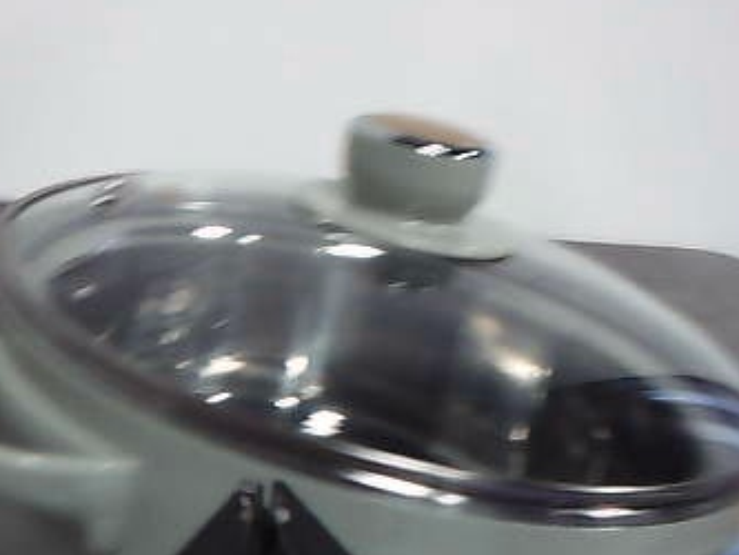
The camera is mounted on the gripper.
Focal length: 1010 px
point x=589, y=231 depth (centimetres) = 112
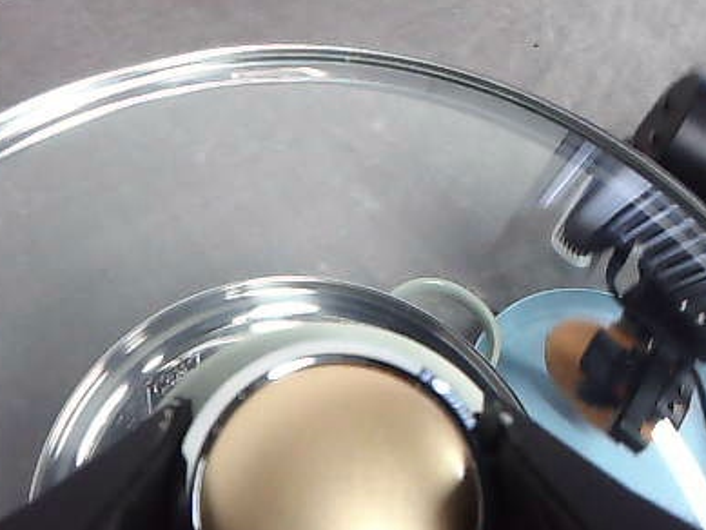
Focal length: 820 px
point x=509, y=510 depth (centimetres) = 11
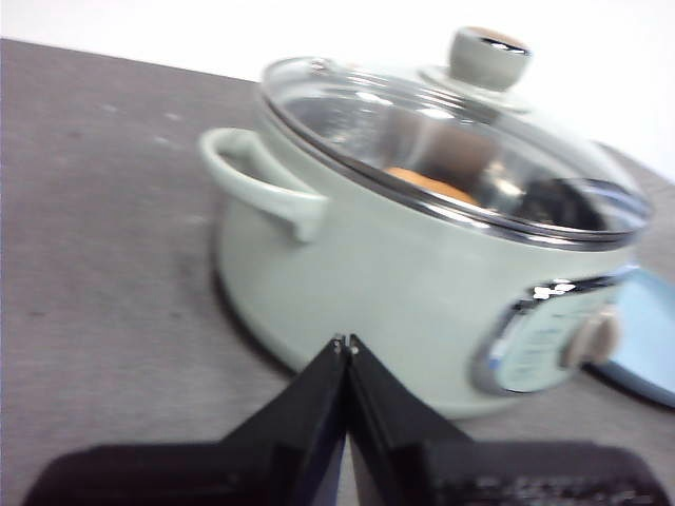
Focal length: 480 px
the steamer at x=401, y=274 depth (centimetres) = 21
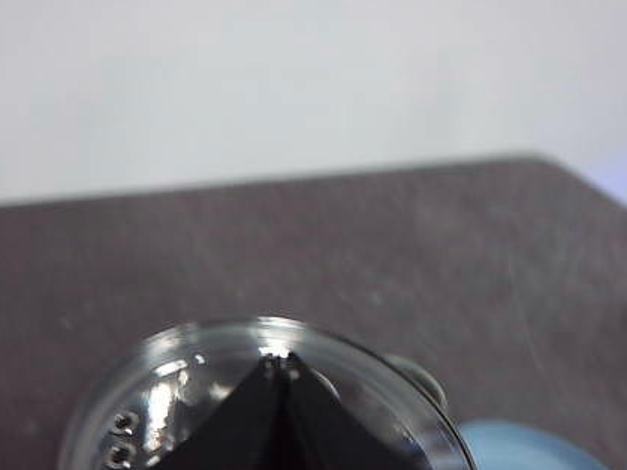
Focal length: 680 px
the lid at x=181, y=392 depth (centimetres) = 44
